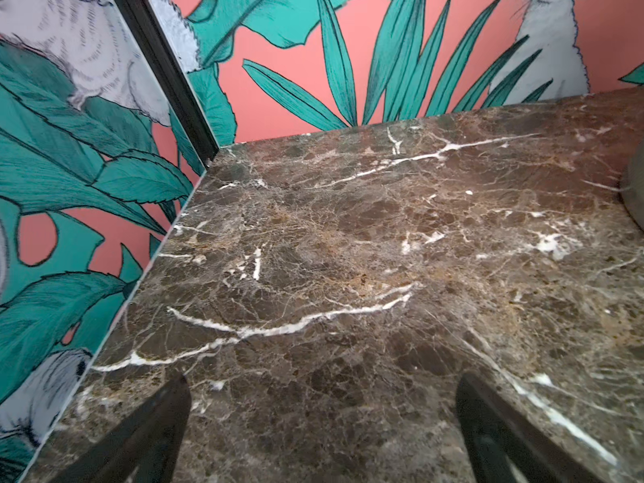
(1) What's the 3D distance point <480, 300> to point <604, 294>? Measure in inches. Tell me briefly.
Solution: Just about 3.3 inches.
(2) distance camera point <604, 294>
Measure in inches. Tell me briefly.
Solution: Roughly 7.8 inches.
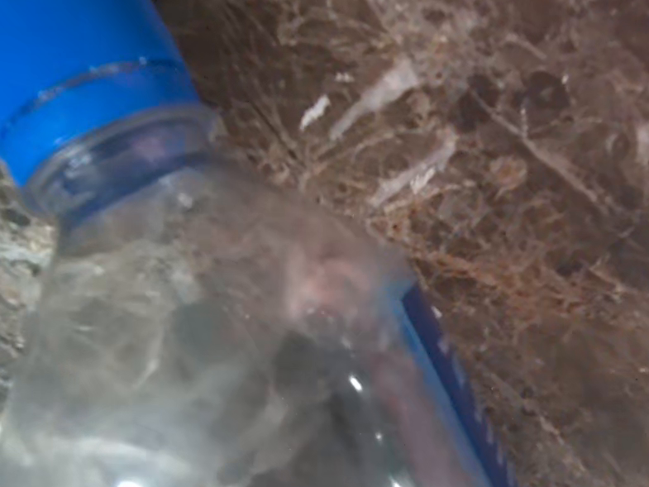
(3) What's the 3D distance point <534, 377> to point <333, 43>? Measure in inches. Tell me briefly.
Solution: Just about 3.3 inches.
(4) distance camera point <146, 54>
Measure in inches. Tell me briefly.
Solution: Roughly 3.5 inches.
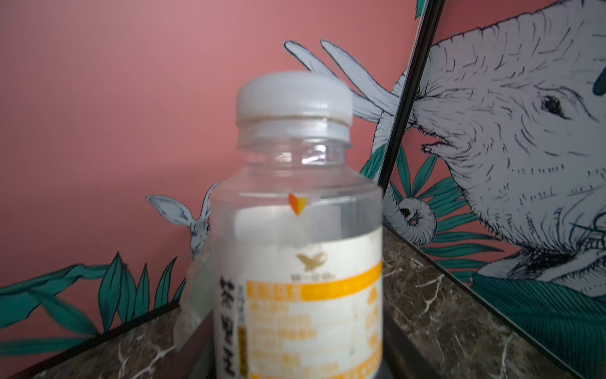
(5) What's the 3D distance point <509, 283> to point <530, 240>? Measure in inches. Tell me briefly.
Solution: Just about 5.4 inches.
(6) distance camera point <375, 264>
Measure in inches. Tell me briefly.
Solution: Roughly 2.8 inches.
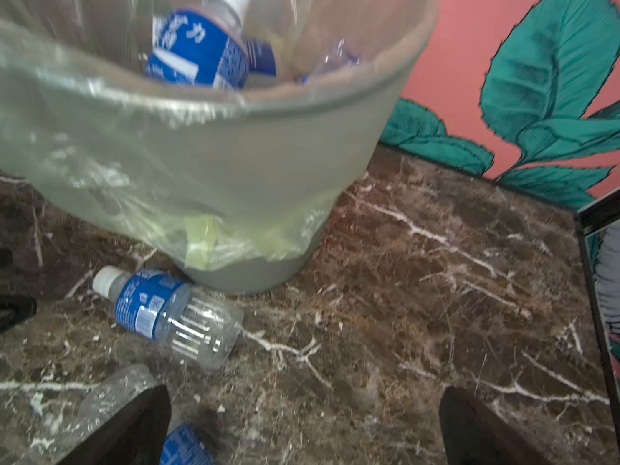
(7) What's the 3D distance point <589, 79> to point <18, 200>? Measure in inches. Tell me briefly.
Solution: Just about 31.3 inches.
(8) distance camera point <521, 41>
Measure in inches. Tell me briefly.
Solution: Roughly 15.5 inches.
